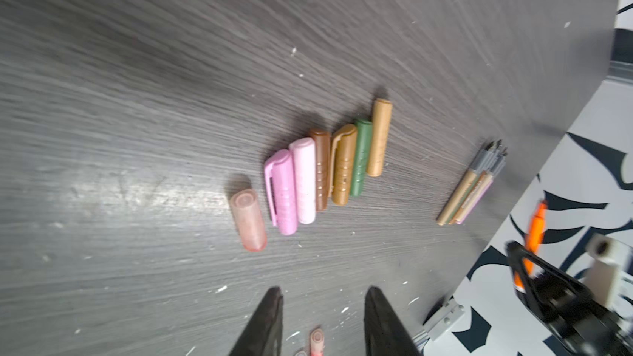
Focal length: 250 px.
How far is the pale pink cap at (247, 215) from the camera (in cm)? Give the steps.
Physical size ≈ 3.8 cm
Edges: (241, 191), (256, 251)
Size in the image = √((256 - 241)² + (251 - 191)²) = 62 px
Depth = focal length · physical size / size in the image = 250 · 3.8 / 62 = 15.3 cm
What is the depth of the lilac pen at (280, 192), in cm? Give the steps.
Physical size ≈ 1.8 cm
Edges: (266, 194), (295, 191)
Size in the image = √((295 - 266)² + (194 - 191)²) = 29 px
Depth = focal length · physical size / size in the image = 250 · 1.8 / 29 = 15.5 cm
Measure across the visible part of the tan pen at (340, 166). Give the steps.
Physical size ≈ 5.7 cm
Edges: (337, 204), (345, 125)
Size in the image = √((345 - 337)² + (204 - 125)²) = 79 px
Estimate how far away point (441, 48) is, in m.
0.194
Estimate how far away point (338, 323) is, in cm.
32.5
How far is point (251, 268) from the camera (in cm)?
18.6
